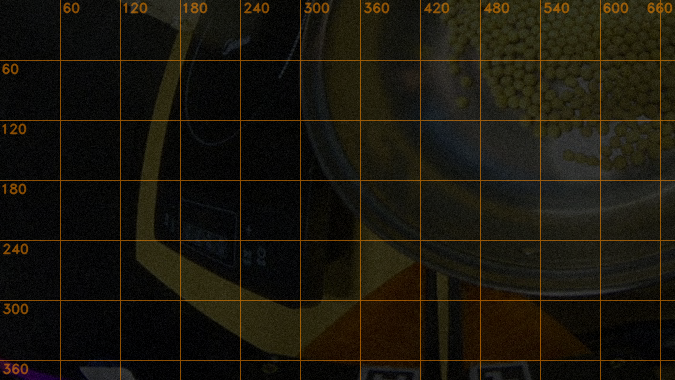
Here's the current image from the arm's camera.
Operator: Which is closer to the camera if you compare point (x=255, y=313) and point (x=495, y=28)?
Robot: point (x=495, y=28)
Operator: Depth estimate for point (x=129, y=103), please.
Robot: 81.2 cm
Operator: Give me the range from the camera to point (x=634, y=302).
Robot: 14.3 cm
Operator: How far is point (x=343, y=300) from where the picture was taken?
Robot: 28.1 cm
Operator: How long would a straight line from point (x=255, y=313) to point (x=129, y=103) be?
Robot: 71.4 cm
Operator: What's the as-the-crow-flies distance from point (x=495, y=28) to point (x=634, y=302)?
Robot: 18.9 cm
